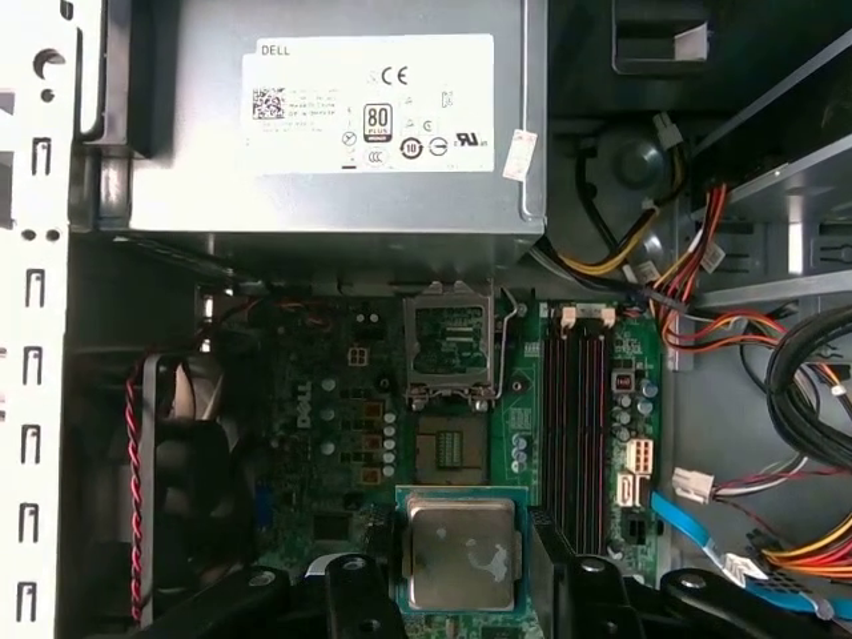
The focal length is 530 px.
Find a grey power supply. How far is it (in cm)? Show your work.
Pixel: (333, 120)
Edge pixels: (155, 138), (545, 138)
Span in the image = 545 - 155 = 390 px
True span ≈ 12.0 cm
Distance = focal length × true span / span in the image = 530 × 12.0 / 390 = 16.3 cm
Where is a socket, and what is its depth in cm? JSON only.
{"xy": [451, 446], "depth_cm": 29.6}
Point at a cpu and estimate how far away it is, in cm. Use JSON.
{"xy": [459, 553], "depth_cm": 15.0}
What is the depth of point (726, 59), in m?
0.22
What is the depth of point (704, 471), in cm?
30.5
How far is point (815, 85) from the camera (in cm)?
19.9
